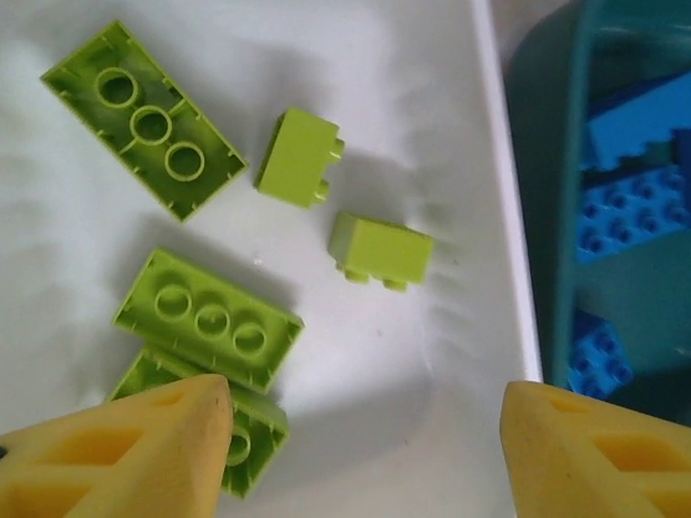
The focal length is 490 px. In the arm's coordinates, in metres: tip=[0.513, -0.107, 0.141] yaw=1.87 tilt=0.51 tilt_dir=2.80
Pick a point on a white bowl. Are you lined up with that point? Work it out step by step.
White bowl: at (385, 32)
Going straight down, the gripper lands at: (280, 292)
Gap right in the picture ≈ 0.040 m
Gap up in the picture ≈ 0.105 m
Picture right, in the arm's axes = (cos(yaw), sin(yaw)) = (cos(1.87), sin(1.87)) = (-0.295, 0.956)
Picture up, in the arm's axes = (-sin(yaw), cos(yaw)) = (-0.956, -0.295)
Move = gap right * picture right + gap up * picture up = 0.040 * (-0.295, 0.956) + 0.105 * (-0.956, -0.295) = (-0.112, 0.007) m
Target = tip + move = (0.513, -0.107) + (-0.112, 0.007) = (0.401, -0.100) m
Length of the move = sqrt((-0.112)^2 + 0.007^2) = 0.112 m
Lined up (within 0.02 m)? 0.112 >= 0.02, so no
